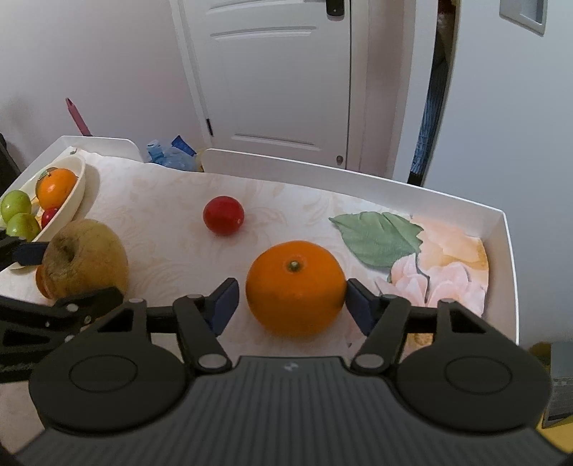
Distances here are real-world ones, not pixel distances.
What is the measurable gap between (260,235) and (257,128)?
118.4cm

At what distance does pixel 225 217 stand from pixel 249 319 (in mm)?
78

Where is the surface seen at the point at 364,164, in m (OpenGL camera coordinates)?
(0.348, 0.271, -1.209)

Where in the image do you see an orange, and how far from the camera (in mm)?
[295, 287], 120 mm

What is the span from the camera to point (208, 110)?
4.241ft

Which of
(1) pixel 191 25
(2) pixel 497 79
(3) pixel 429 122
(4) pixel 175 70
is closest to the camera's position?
(2) pixel 497 79

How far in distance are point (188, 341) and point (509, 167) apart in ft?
0.955

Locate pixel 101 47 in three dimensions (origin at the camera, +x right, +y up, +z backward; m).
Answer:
(-0.719, 0.663, -0.654)

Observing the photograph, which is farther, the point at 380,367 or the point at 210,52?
the point at 210,52

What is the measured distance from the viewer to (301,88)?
1.026 meters

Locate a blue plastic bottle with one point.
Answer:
(168, 154)

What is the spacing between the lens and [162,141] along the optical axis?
116.4 centimetres

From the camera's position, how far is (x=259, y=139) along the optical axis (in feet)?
4.351

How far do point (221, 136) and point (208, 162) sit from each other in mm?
1267

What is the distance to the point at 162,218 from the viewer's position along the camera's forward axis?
9.02 inches

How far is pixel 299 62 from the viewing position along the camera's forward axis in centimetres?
94.1

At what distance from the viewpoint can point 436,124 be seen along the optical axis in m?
0.213

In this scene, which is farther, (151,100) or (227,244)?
(151,100)

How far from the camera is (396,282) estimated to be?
6.72 inches
